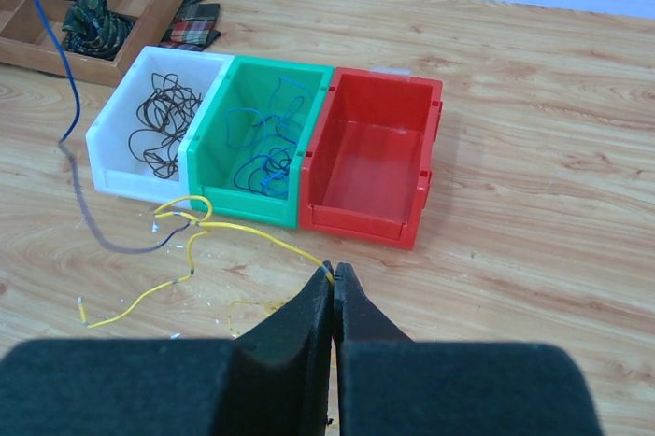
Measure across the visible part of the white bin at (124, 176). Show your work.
Real size ~ 18.5 cm
Opposite edges: (126, 196), (175, 49)
Size in the image = sqrt((175 - 126)**2 + (196 - 49)**2) = 155 px
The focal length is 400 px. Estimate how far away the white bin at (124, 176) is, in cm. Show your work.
Distance = focal length * real size / size in the image = 400 * 18.5 / 155 = 47.7 cm
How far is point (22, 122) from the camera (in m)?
0.548
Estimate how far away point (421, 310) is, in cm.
39.6
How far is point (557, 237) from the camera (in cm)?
42.3
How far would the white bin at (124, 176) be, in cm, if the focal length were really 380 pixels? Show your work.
Distance = focal length * real size / size in the image = 380 * 18.5 / 155 = 45.4 cm
